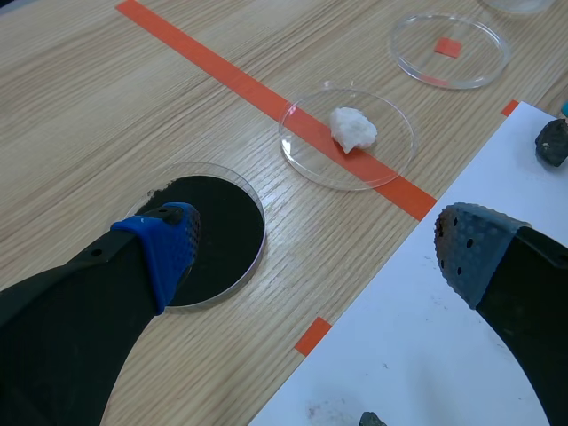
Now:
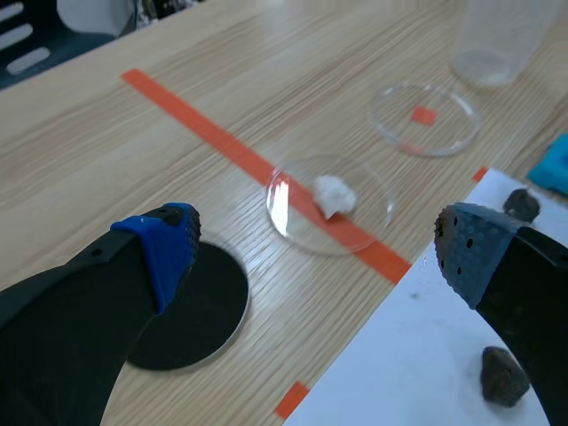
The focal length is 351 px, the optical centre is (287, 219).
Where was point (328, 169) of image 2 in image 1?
[346, 102]
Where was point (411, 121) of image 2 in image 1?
[435, 52]
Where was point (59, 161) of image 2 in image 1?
[54, 96]
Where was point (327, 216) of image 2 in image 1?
[345, 150]
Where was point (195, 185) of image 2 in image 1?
[202, 120]
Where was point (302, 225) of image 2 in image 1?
[318, 161]
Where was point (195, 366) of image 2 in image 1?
[210, 303]
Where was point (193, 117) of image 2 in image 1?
[196, 50]
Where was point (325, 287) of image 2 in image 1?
[345, 224]
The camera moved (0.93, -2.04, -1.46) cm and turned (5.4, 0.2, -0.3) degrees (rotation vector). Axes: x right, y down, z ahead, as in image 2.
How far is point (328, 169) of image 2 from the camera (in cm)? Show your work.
Match in image 1: (346, 102)
Lens distortion: small
Corrected for the turn = (346, 102) rotated by (-5.4, -0.2, 0.3) degrees = (344, 138)
Parallax in y = 138 − 169 = -31 px
Pixels from centre = 138 − 219 = -81 px
Depth = (focal length × move down − pixels from centre × move ahead) / parallax = (351 × (-2.04) − (-81) × (-1.46)) / (-31) = (-716.04 − 118.26) / (-31) = -834.3 / (-31) = 26.9 cm
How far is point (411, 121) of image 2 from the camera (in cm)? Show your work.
Match in image 1: (435, 52)
Lens distortion: small
Corrected for the turn = (435, 52) rotated by (-5.4, -0.2, 0.3) degrees = (429, 92)
Parallax in y = 92 − 121 = -29 px
Pixels from centre = 92 − 219 = -127 px
Depth = (focal length × move down − pixels from centre × move ahead) / parallax = (351 × (-2.04) − (-127) × (-1.46)) / (-29) = (-716.04 − 185.42) / (-29) = -901.46 / (-29) = 31.1 cm
